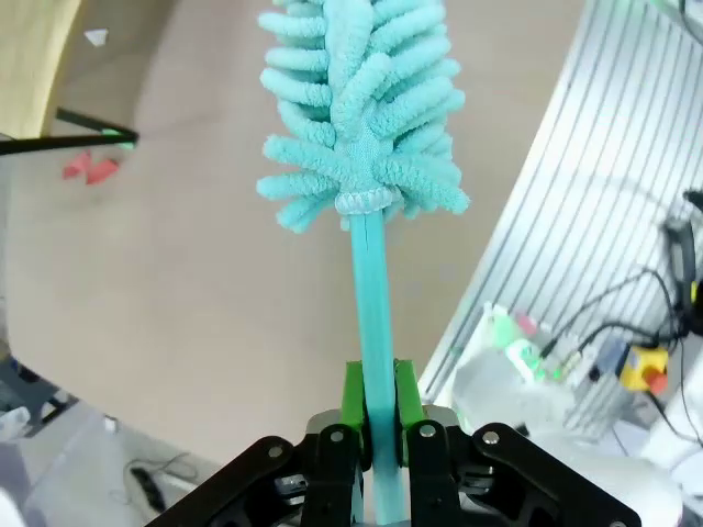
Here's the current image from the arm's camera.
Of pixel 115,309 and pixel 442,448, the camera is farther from pixel 115,309.
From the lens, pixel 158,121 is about 36.8 cm away.
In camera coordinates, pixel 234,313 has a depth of 43.4 cm.
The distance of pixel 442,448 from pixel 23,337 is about 64.6 cm.
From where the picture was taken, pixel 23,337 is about 45.4 cm away.
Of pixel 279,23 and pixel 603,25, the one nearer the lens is pixel 279,23.
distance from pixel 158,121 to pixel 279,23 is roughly 33.6 cm
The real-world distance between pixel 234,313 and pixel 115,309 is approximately 16.3 cm.
